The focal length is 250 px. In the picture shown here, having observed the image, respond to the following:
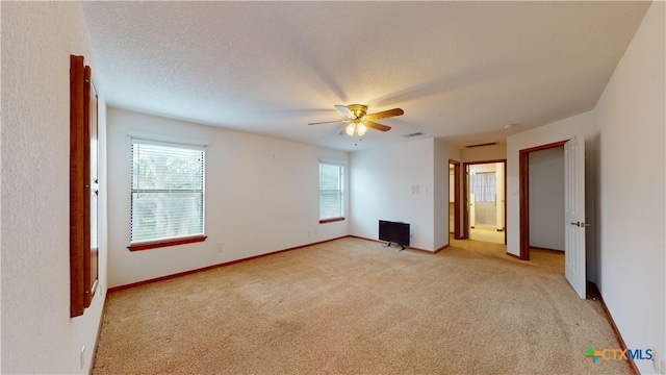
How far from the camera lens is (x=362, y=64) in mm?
2055

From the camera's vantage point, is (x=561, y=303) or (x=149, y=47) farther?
(x=561, y=303)

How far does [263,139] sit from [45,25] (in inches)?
148

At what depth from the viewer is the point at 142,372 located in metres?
1.80

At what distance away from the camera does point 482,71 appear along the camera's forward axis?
2172mm

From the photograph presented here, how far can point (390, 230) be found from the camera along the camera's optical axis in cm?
544

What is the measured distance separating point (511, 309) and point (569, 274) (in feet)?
4.66

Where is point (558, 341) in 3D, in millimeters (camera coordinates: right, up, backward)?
(1940, -1322, -2115)

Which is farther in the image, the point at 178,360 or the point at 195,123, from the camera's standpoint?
the point at 195,123

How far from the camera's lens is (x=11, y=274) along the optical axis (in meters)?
0.70

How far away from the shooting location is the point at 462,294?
9.90ft

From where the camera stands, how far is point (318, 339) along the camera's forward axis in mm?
2164

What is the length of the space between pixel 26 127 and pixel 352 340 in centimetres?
235

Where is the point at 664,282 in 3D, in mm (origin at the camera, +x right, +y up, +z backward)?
(1887, -542, -1398)

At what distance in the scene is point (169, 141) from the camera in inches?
139

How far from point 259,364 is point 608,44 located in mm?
3516

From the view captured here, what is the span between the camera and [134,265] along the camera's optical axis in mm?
3281

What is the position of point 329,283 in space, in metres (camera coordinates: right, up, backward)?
(-0.05, -1.32, -3.37)

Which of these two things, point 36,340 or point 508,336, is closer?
point 36,340

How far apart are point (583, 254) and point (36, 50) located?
462cm

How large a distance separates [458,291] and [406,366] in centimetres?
164

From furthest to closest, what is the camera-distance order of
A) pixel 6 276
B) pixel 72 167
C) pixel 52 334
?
pixel 72 167 > pixel 52 334 > pixel 6 276

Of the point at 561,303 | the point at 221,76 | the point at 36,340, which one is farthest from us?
the point at 561,303
